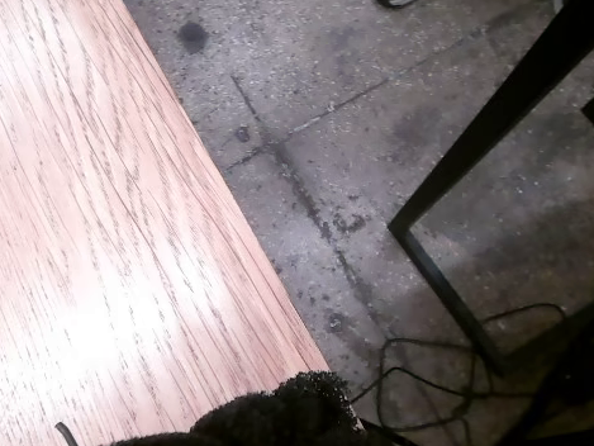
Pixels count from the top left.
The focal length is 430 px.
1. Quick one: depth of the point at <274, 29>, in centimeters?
59.8 centimeters.
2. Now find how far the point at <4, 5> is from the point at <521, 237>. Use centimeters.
57.0 centimeters.
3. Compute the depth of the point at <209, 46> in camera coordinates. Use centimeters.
59.0 centimeters.
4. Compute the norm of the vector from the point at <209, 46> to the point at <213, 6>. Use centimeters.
5.7 centimeters.
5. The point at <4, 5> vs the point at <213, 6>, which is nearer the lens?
The point at <4, 5>.
